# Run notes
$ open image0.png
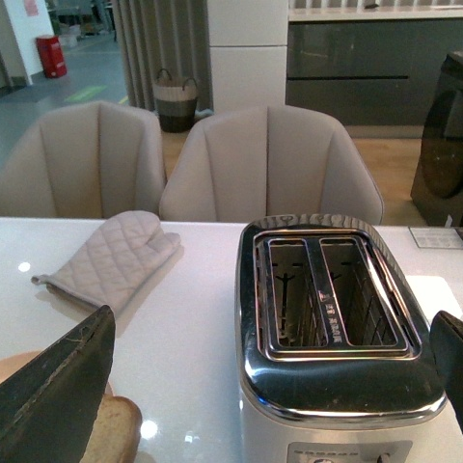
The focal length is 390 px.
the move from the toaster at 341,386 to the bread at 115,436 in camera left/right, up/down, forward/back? 18.5 cm to the left / 8.8 cm down / 10.3 cm forward
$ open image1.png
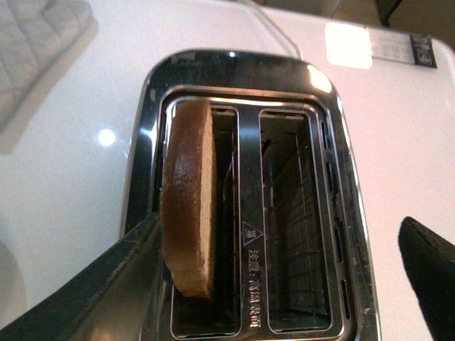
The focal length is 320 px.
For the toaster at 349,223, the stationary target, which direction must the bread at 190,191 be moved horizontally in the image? Right
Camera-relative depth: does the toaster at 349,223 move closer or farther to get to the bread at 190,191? Closer
